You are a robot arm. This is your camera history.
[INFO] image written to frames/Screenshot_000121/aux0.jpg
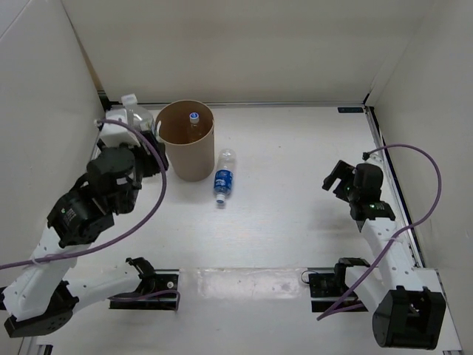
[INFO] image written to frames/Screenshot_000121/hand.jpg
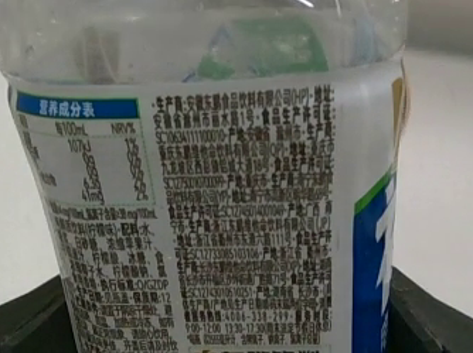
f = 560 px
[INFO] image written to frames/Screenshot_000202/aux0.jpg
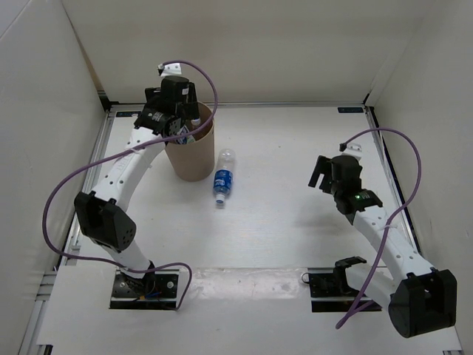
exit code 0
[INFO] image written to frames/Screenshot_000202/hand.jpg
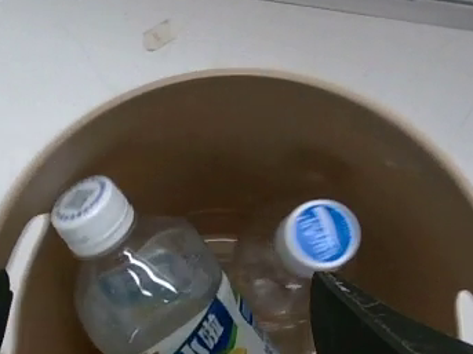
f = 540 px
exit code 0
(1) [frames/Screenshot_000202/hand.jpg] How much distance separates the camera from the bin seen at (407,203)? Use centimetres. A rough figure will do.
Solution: 23 cm
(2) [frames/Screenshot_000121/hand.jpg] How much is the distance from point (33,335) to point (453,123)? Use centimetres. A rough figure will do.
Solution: 70 cm
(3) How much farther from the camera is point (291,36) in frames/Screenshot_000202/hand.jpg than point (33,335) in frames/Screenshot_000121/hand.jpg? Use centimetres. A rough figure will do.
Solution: 40 cm
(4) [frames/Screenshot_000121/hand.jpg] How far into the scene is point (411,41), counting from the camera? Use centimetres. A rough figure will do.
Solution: 78 cm
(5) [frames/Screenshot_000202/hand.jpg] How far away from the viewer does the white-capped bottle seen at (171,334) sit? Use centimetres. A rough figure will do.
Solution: 22 cm
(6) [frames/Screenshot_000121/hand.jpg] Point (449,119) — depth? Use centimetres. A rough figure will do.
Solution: 71 cm
